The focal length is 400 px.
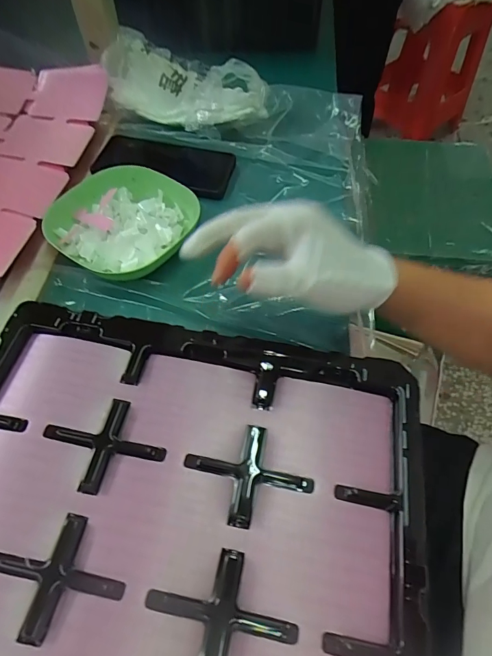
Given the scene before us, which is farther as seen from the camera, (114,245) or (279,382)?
(114,245)

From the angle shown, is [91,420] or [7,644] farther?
[91,420]

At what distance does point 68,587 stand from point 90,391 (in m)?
0.13

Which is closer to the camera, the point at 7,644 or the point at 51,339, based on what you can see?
the point at 7,644

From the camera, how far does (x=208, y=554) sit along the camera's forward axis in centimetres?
24.6

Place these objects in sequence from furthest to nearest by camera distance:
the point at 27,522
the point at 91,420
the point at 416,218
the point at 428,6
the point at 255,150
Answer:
the point at 428,6 > the point at 416,218 > the point at 255,150 > the point at 91,420 > the point at 27,522

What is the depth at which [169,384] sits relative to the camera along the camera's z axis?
12.18 inches

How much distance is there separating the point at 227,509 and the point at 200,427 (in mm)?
59

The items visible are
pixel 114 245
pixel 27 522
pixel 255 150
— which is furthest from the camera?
pixel 255 150

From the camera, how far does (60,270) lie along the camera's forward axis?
0.41m

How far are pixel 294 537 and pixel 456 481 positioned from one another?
0.26 meters

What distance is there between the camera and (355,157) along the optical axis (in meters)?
0.55

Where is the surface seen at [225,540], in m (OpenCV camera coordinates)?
(-0.013, 0.134, 0.251)

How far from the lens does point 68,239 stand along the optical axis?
41.7 cm

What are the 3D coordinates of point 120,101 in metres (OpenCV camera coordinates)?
(-0.174, -0.313, 0.548)

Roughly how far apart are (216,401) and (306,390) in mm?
70

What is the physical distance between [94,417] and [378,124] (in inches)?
72.61

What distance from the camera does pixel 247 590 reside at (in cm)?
23.7

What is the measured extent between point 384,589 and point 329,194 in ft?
1.29

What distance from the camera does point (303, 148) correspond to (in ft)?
1.61

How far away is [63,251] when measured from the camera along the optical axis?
1.341 feet

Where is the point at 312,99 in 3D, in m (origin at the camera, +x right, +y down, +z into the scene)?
(0.091, -0.315, 0.547)

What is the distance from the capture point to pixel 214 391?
0.30 m
